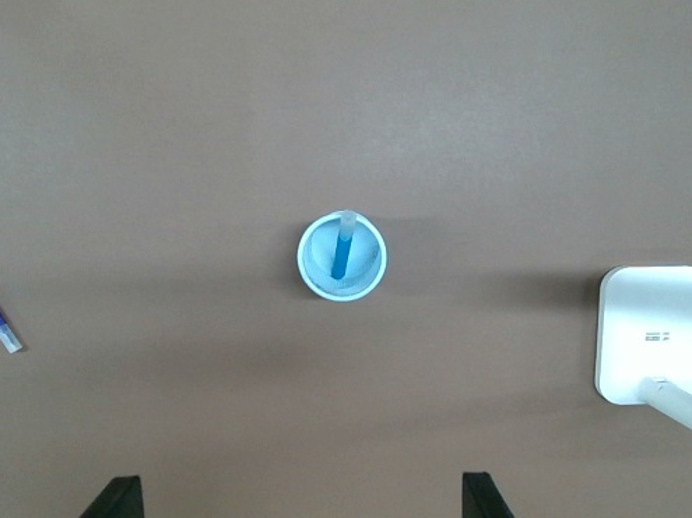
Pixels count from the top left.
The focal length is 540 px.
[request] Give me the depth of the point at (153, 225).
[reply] 0.641 metres
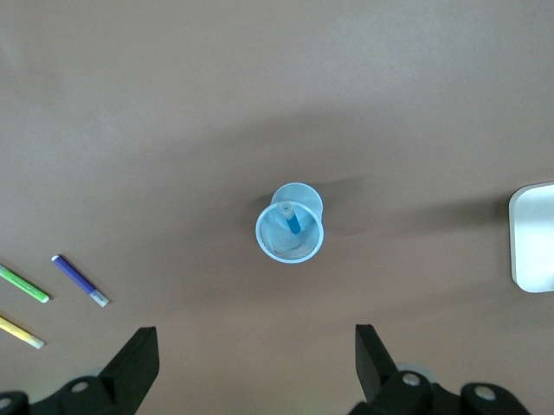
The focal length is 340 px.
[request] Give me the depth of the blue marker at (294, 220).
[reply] 0.513 metres
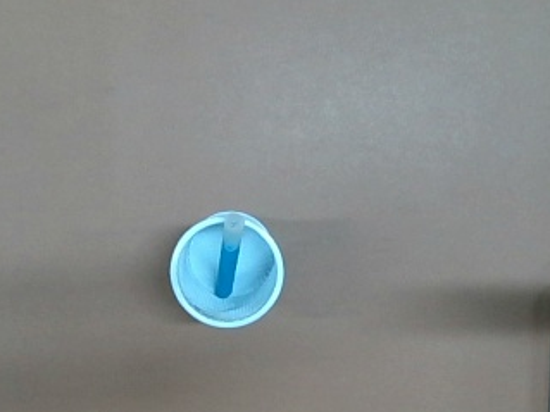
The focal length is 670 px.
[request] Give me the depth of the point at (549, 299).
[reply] 0.634 metres
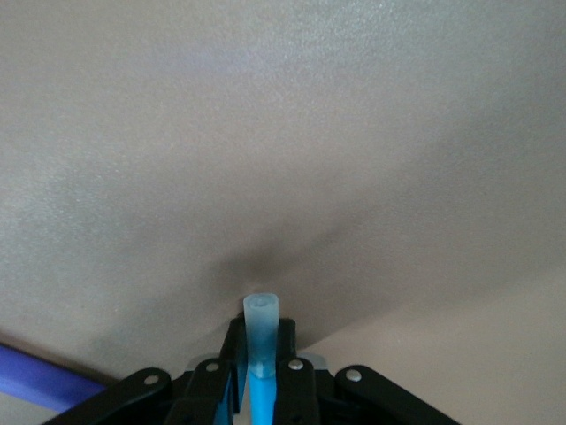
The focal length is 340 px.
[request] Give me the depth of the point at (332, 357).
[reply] 0.165 metres
